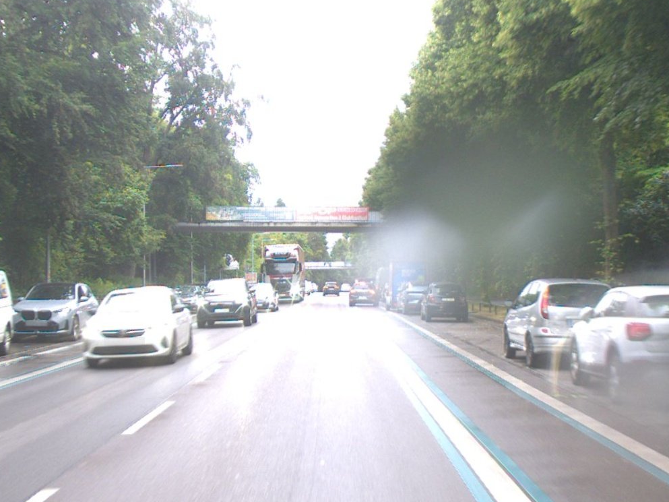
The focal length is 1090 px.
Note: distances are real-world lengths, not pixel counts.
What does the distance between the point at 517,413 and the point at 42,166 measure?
29.6 meters

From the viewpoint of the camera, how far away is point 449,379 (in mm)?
17390

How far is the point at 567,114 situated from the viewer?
28597 mm

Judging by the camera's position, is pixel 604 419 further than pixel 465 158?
No

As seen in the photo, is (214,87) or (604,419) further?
(214,87)

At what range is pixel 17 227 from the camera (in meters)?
40.3

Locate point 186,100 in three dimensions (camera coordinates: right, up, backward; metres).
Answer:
(-9.28, 9.01, -68.77)

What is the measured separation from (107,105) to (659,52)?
81.8ft

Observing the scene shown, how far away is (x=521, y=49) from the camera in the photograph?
21512 millimetres

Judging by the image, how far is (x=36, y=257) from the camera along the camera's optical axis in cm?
4496

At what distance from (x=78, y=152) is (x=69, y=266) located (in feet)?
29.7

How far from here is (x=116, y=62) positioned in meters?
39.3

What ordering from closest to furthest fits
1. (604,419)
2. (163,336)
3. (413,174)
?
(604,419) < (163,336) < (413,174)

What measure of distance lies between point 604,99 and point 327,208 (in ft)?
168

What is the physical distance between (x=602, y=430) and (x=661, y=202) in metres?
27.6

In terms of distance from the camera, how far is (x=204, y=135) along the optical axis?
71.8 metres

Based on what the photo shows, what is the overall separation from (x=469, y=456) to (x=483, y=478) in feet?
3.56

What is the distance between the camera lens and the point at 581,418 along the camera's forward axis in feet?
40.9

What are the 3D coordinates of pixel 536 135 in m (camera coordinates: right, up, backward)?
(5.77, 3.15, -30.95)

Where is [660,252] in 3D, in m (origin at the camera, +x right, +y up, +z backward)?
(13.63, -0.06, -45.20)

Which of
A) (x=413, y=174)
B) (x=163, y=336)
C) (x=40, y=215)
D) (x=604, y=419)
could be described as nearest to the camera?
(x=604, y=419)

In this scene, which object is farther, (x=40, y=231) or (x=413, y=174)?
(x=413, y=174)

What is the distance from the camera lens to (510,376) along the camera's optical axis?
18142 millimetres
